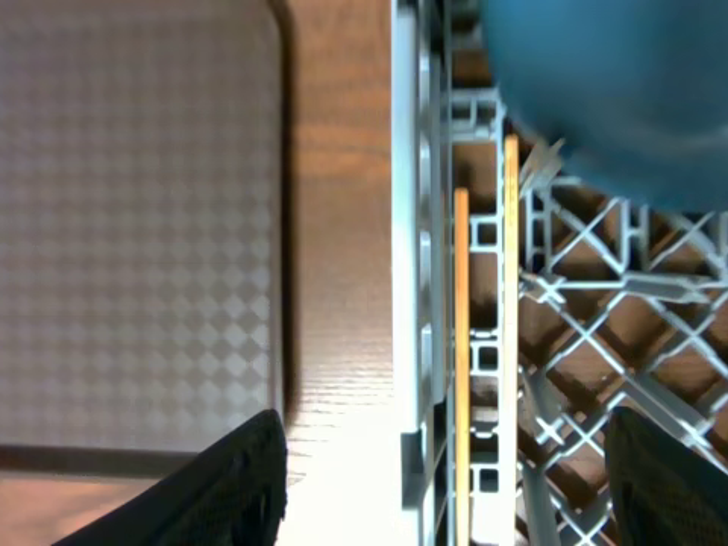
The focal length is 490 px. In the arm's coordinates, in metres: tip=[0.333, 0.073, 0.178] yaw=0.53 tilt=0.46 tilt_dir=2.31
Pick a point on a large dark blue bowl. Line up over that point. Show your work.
Large dark blue bowl: at (721, 103)
Where the gripper would land: (469, 342)
Error right in the picture ≈ 0.090 m
Error up in the picture ≈ 0.094 m
Picture right, in the arm's axes = (cos(yaw), sin(yaw)) = (cos(0.53), sin(0.53)) = (0.863, 0.506)
Picture up, in the arm's axes = (-sin(yaw), cos(yaw)) = (-0.506, 0.863)
Move = error right × picture right + error up × picture up = 0.090 × (0.863, 0.506) + 0.094 × (-0.506, 0.863) = (0.030, 0.127) m
Goal = tip + move = (0.333, 0.073) + (0.030, 0.127) = (0.363, 0.200) m
Distance to move = √(0.030² + 0.127²) = 0.130 m
Lined up before moving (within 0.02 m)? 0.130 ≥ 0.02, so no
